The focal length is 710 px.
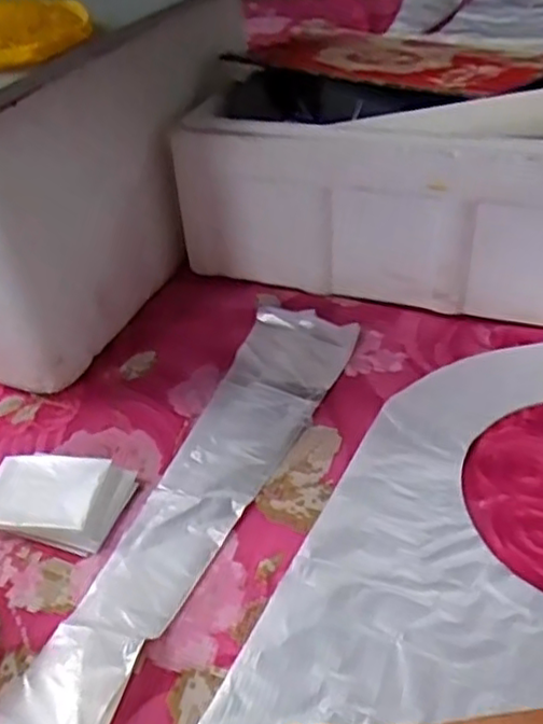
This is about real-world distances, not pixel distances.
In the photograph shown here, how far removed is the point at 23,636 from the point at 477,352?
0.40 m

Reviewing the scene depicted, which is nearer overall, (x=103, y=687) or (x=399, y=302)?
(x=103, y=687)

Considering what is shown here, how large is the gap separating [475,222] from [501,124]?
0.07 meters

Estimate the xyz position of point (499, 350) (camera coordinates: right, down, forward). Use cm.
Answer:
(18.5, -0.9, 59.0)

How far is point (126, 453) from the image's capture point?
52.7 centimetres

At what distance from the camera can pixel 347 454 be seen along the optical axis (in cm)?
51.5

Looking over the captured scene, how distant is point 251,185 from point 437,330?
8.02 inches

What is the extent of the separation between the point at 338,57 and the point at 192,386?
1.125 ft

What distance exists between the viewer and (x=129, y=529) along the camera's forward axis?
0.47m

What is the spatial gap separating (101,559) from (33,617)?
54mm

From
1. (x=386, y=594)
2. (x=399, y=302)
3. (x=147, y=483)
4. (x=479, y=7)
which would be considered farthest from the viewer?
(x=479, y=7)

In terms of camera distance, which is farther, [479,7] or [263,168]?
[479,7]

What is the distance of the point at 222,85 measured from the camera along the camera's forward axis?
0.72 m

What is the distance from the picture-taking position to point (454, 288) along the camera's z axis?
611mm

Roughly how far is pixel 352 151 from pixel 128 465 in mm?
301

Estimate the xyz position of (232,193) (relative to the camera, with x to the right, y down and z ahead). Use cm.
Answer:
(-3.5, -15.0, 63.4)

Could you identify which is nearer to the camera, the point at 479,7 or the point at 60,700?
the point at 60,700

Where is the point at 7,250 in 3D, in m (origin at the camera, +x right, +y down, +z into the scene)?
(-0.189, -0.080, 0.502)

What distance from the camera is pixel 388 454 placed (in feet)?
1.67

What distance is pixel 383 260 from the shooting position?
62.3 cm

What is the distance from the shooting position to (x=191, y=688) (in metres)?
0.39

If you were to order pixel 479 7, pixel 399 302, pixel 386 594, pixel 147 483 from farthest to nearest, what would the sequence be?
pixel 479 7 → pixel 399 302 → pixel 147 483 → pixel 386 594

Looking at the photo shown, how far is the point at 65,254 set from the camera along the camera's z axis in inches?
21.91
